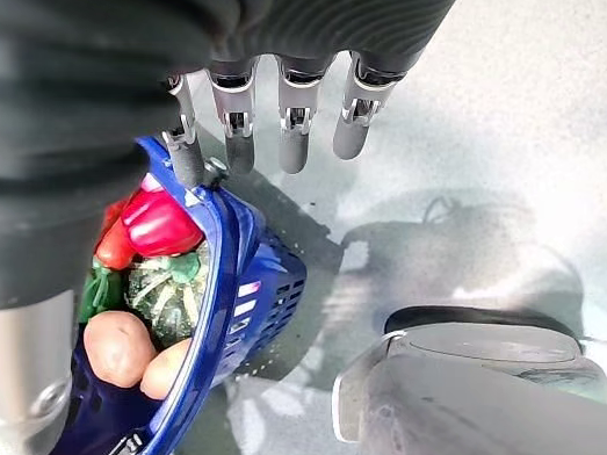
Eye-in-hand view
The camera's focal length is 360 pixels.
Point (x=101, y=282) is farther from the camera than point (x=52, y=347) by 37.5 centimetres.
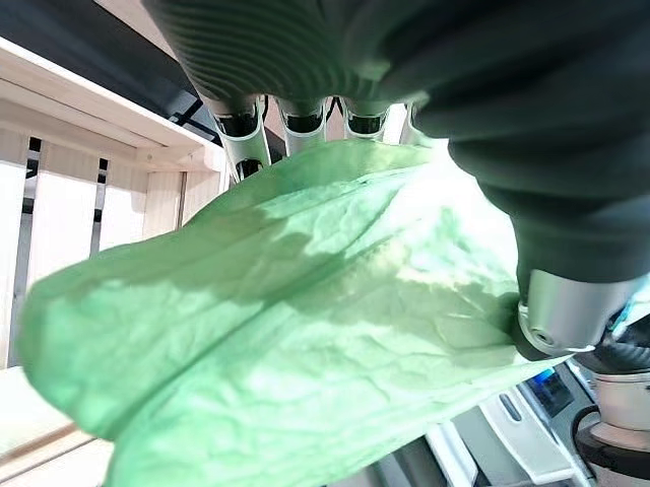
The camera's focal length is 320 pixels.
Point (x=172, y=138) is farther from the camera than point (x=219, y=245) by 32.8 centimetres.
